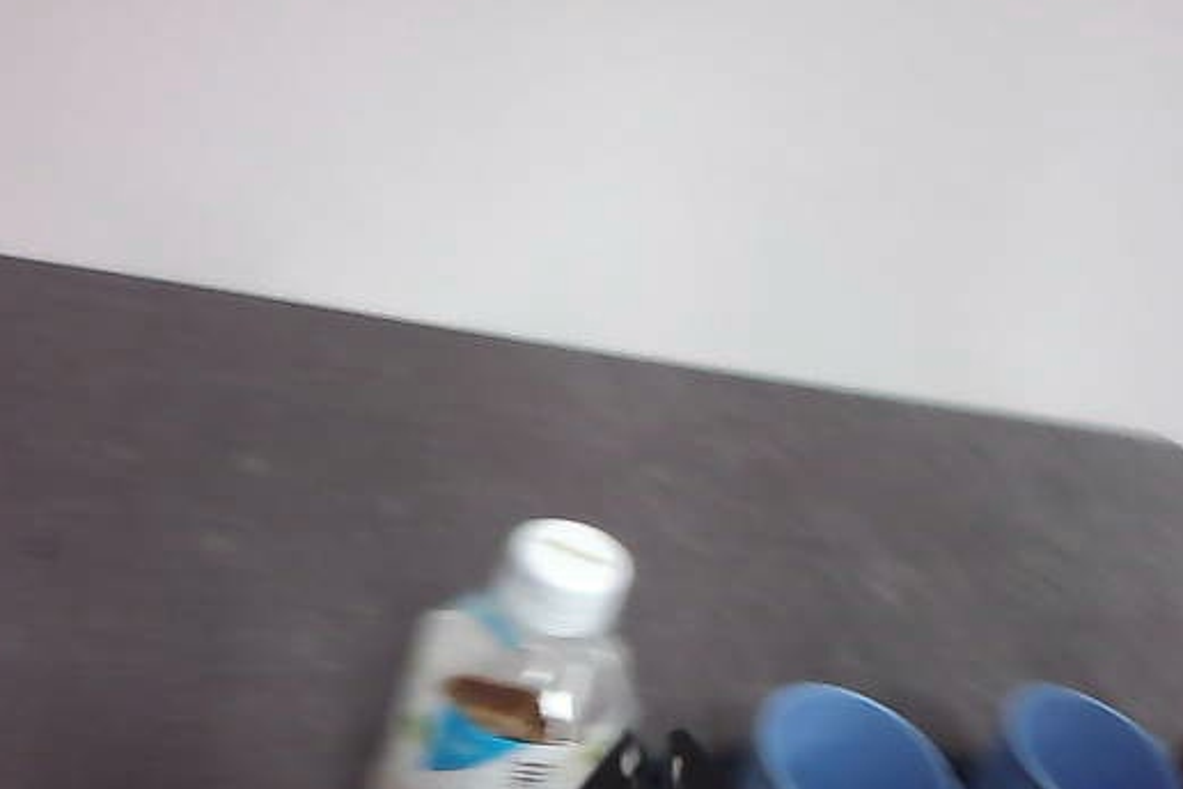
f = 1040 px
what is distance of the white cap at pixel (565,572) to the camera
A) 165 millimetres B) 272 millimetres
B) 272 millimetres

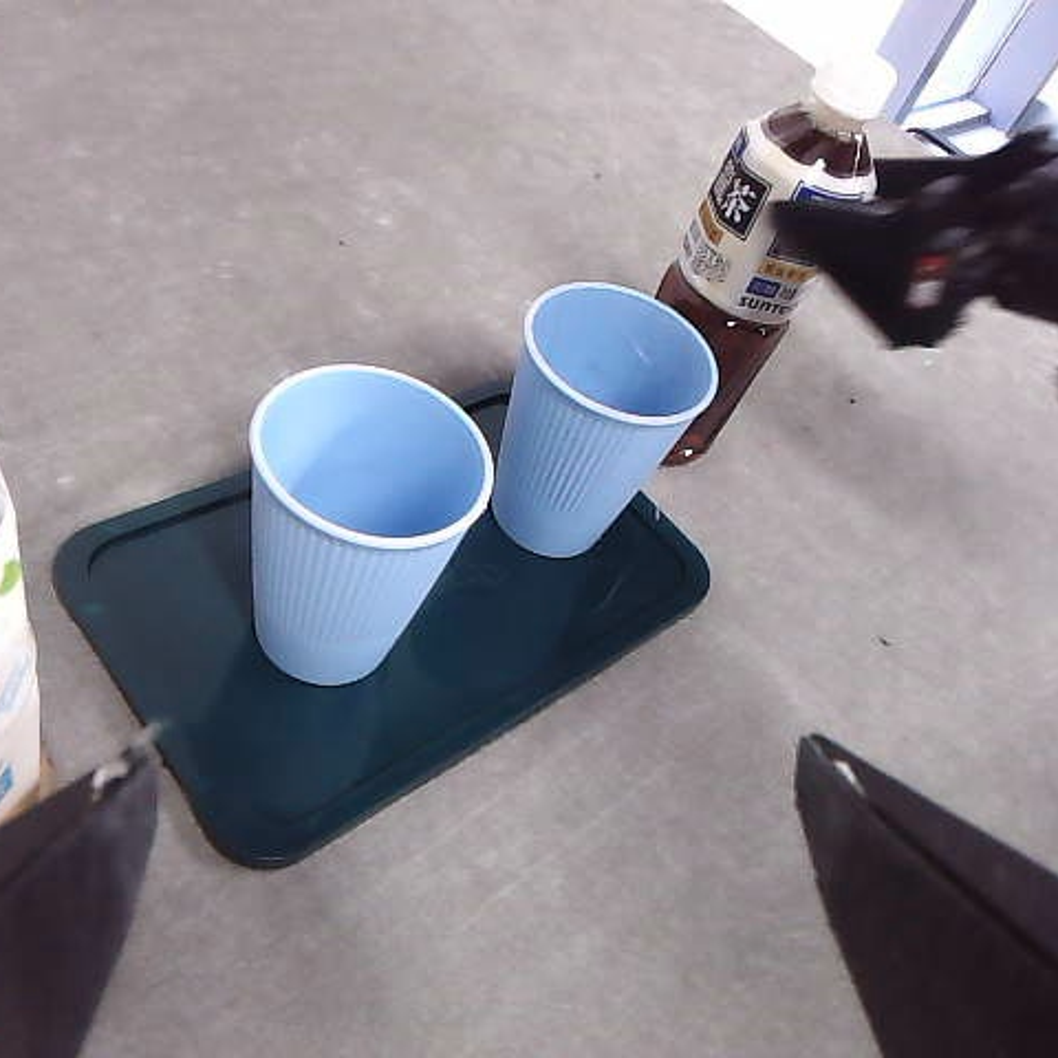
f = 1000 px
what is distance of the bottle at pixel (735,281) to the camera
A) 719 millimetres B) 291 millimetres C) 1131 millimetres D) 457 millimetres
D) 457 millimetres

